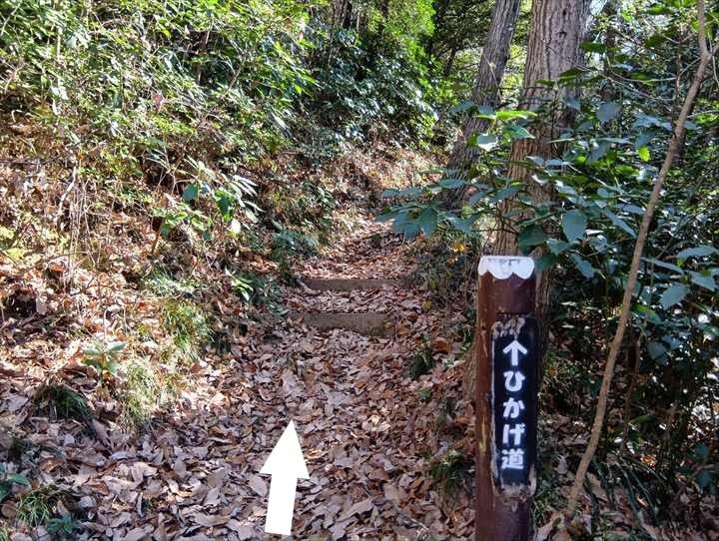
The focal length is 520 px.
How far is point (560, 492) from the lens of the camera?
9.68ft

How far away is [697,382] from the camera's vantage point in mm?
2832

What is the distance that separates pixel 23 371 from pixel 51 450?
72 centimetres

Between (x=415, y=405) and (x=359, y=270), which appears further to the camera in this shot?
(x=359, y=270)

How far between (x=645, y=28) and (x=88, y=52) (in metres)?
4.42

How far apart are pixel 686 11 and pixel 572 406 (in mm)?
2494

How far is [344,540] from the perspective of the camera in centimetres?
309

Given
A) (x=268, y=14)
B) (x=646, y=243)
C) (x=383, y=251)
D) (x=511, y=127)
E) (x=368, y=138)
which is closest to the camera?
(x=511, y=127)

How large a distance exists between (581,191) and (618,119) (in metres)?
1.52

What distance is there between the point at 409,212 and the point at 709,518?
104 inches

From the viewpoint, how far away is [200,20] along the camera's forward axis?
5.34m

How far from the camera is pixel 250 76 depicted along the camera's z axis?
19.2ft

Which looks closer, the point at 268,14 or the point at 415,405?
the point at 415,405

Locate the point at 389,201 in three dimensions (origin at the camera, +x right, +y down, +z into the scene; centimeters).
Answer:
(59, -134, 999)

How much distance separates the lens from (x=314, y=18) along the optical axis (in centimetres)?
954

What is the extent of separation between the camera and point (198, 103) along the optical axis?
18.1ft

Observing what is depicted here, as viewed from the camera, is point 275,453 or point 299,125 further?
point 299,125

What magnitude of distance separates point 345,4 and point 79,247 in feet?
28.0

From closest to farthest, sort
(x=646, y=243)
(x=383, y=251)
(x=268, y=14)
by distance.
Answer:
(x=646, y=243) < (x=268, y=14) < (x=383, y=251)

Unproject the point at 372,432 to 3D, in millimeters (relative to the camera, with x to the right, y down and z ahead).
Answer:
(106, 1281, 4086)

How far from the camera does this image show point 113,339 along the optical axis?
4.18m

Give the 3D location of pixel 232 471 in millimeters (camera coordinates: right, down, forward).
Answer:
(-929, 1468, 3777)

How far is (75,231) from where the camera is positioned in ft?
14.6
